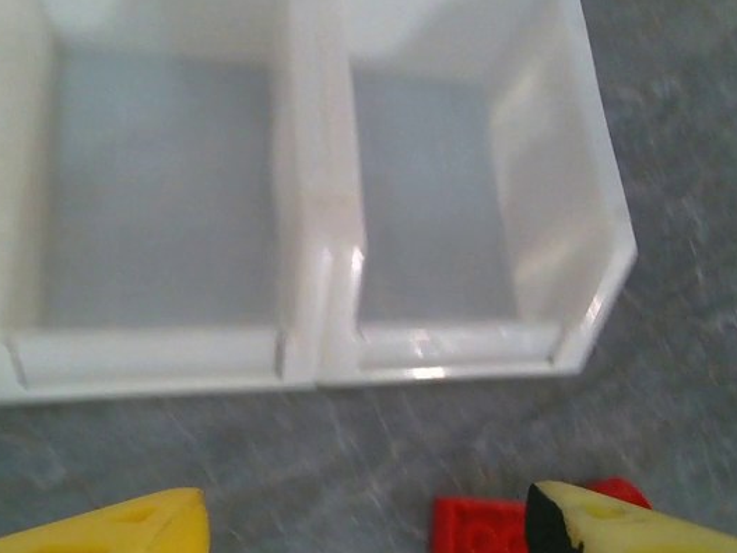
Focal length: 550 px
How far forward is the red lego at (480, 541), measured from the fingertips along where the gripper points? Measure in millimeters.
Approximately 95 millimeters
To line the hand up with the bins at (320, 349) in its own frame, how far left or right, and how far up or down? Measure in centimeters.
Left 1.6 centimeters, then down 3.3 centimeters
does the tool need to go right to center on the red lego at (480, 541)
Yep
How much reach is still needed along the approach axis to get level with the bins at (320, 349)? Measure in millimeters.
Approximately 112 millimeters
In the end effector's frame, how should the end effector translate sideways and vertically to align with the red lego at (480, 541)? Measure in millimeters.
Right 50 millimeters, then down 114 millimeters
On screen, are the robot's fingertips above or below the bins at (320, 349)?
Below
